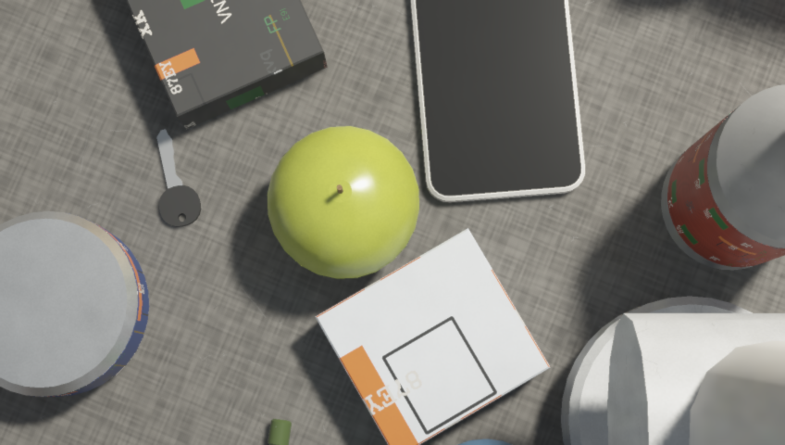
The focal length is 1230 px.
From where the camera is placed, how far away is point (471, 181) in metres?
0.596

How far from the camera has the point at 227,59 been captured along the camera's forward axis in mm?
583

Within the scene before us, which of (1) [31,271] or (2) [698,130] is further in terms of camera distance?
(2) [698,130]

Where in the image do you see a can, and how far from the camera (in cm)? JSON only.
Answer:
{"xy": [67, 304], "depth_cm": 56.2}

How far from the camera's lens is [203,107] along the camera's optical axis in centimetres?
58.4

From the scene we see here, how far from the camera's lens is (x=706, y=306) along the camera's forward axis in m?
0.560

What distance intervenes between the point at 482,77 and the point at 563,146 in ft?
0.169

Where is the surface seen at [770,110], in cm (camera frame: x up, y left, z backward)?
(4.4, -14.9, -48.5)

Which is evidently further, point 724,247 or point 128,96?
point 128,96

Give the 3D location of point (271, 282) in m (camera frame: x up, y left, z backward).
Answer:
(-0.029, 0.059, -0.598)

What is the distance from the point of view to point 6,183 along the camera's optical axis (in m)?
0.605

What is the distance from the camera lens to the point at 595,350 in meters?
0.560

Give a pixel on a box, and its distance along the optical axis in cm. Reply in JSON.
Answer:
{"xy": [432, 342], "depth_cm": 56.4}

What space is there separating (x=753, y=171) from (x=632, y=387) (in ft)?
0.325

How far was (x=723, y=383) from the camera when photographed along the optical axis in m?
0.407

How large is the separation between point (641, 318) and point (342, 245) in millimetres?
142

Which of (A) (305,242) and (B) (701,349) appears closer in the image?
(B) (701,349)

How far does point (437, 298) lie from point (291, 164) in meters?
0.091

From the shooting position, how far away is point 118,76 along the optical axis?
2.008 feet
